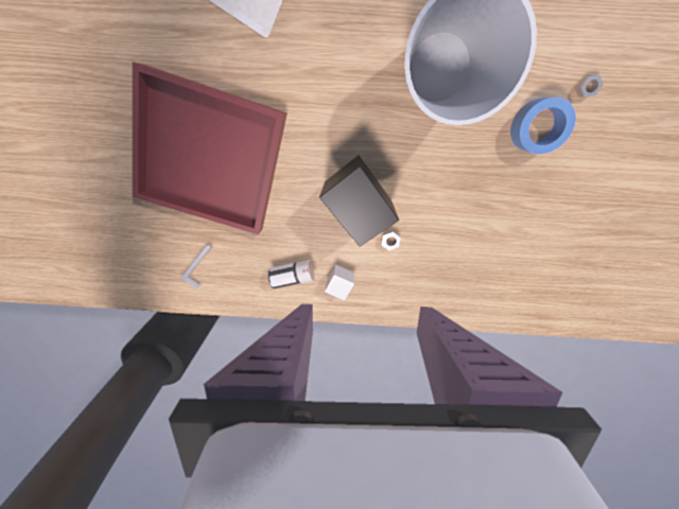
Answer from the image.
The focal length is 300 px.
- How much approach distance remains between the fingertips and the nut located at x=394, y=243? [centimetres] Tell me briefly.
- 23.1 cm in the pointing direction.
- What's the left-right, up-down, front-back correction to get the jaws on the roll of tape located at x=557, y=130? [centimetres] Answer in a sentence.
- Travel 19.3 cm to the right, 5.8 cm up and 21.6 cm forward.
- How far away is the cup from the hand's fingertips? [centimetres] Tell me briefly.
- Roughly 27.1 cm.
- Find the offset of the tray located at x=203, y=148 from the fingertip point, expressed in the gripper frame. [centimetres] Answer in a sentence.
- The tray is 15.2 cm to the left, 4.1 cm up and 23.5 cm forward.
